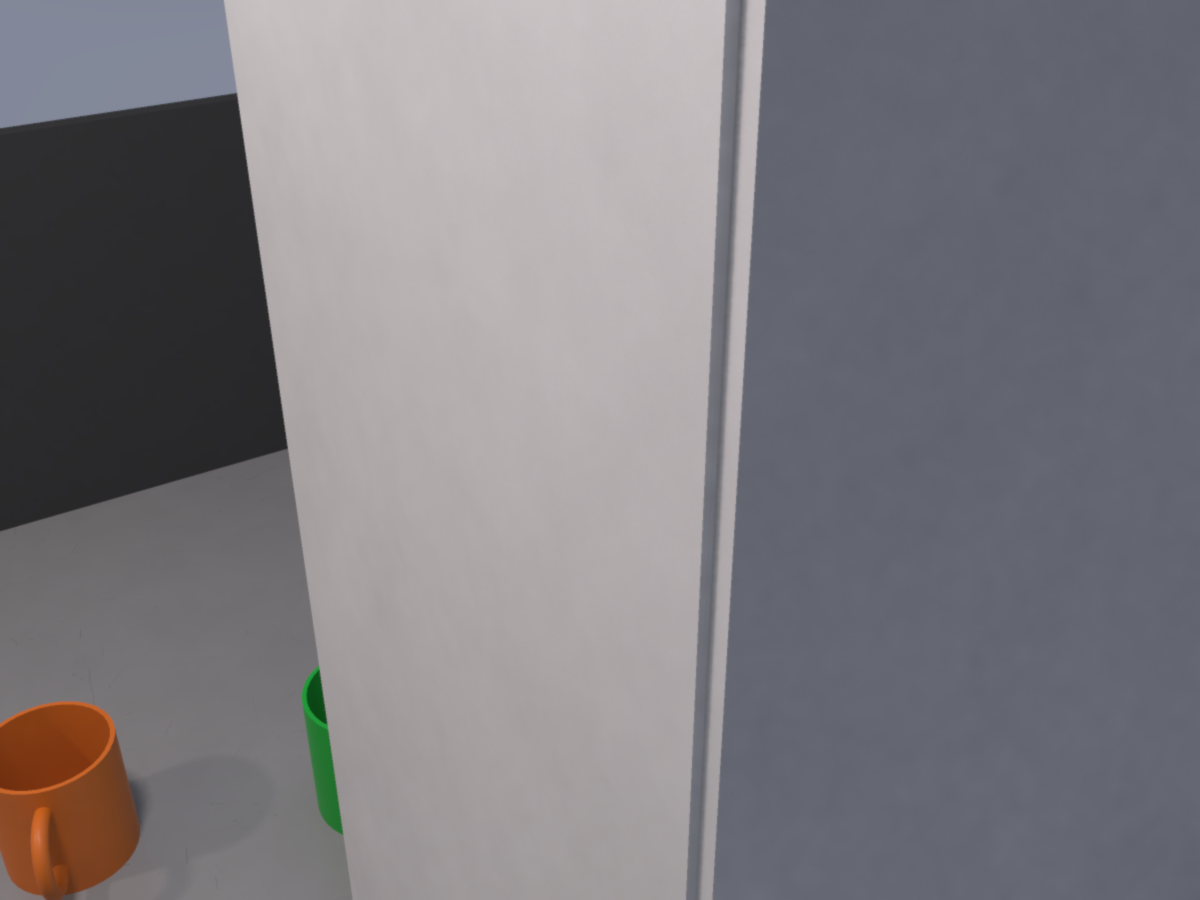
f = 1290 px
What is the distance between the camera and the spot at pixel (286, 697)? Answer: about 974mm
How far does the camera sit from the mug at (70, 811)? Answer: about 786mm
Depth of the spot at pixel (265, 665) minus depth of the spot at pixel (930, 579)? Answer: about 652mm
Which object lies further away from the lens, the spot at pixel (619, 880) or the spot at pixel (1079, 225)? Answer: the spot at pixel (619, 880)
depth of the spot at pixel (381, 870) relative to the spot at pixel (665, 328), how much more Answer: about 407mm
Using depth, how far is the mug at (70, 811) from the spot at pixel (1079, 225)? Answer: about 698mm
